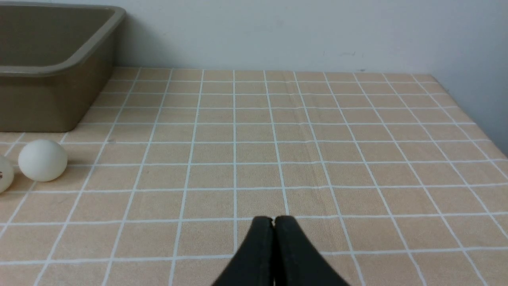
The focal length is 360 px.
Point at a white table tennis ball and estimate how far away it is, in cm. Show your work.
Location: (43, 155)
Edge pixels: (42, 139), (42, 181)
Size in the image = 181 - 139 = 42 px
True size ≈ 4.0 cm
Depth = focal length * true size / size in the image = 360 * 4.0 / 42 = 34.3 cm
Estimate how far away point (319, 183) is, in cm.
36.5
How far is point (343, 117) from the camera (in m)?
0.473
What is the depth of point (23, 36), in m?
0.514
